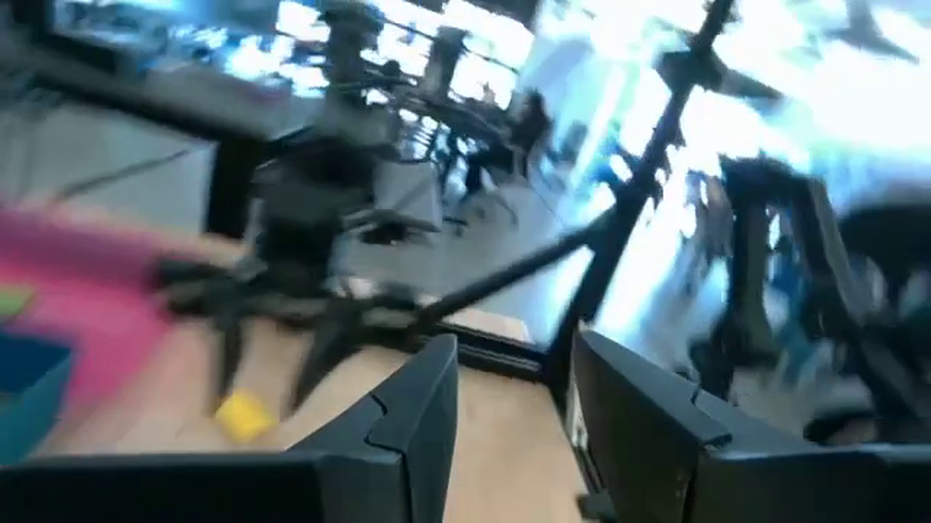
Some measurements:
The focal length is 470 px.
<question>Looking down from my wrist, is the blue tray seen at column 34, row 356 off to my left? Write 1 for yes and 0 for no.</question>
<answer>1</answer>
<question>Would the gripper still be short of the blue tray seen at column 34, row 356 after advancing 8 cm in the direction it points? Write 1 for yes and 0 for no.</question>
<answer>1</answer>
